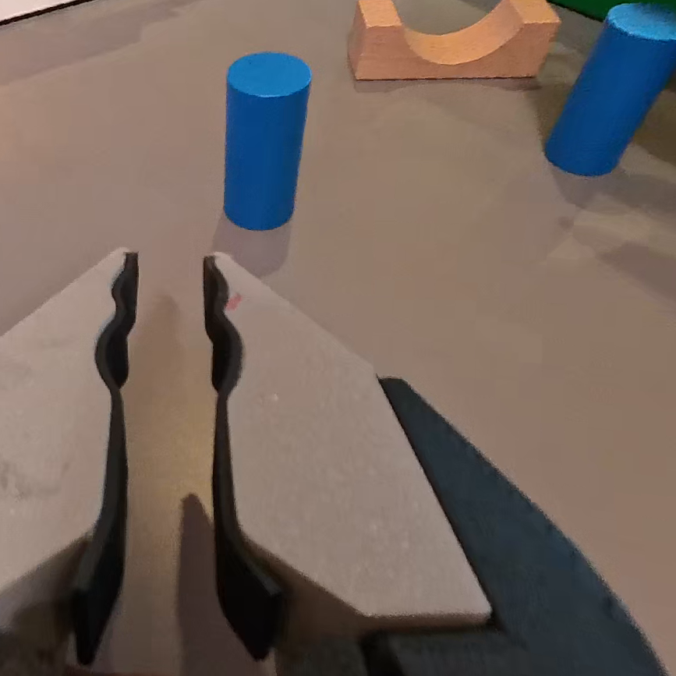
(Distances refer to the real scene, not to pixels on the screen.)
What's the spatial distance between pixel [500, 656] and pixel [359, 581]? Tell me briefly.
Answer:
As the crow flies, pixel [500, 656] to pixel [359, 581] is 14 millimeters.
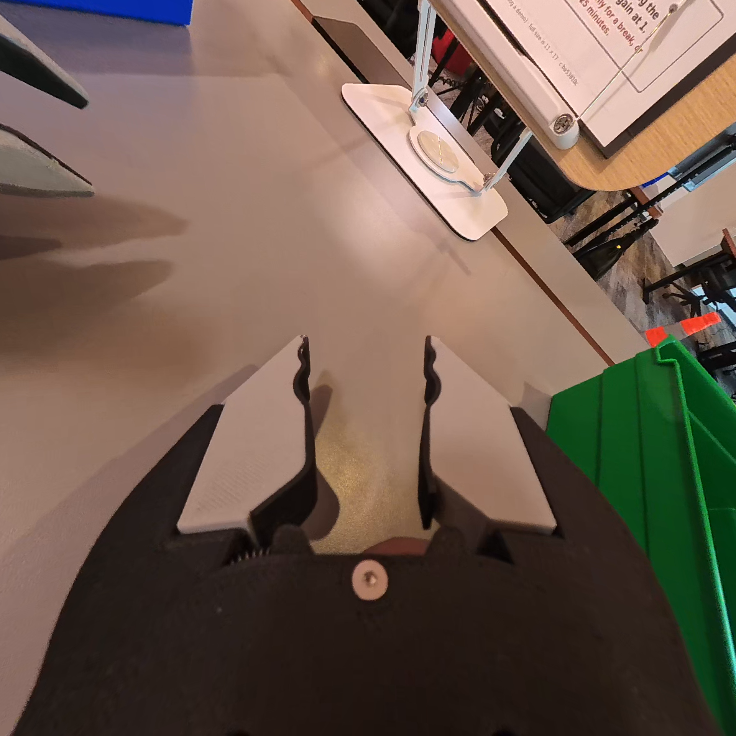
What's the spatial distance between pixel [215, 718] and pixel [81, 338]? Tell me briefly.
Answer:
As the crow flies, pixel [215, 718] to pixel [81, 338] is 158 millimeters.
